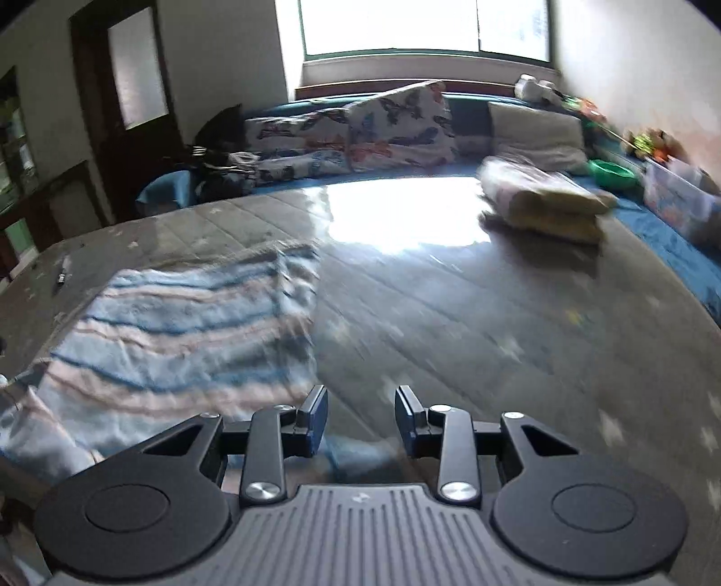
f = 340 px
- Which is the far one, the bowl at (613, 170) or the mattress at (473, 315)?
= bowl
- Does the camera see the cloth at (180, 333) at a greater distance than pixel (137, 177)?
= nope
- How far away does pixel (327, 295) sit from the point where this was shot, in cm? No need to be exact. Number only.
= 27
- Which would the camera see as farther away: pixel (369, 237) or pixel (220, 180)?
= pixel (220, 180)
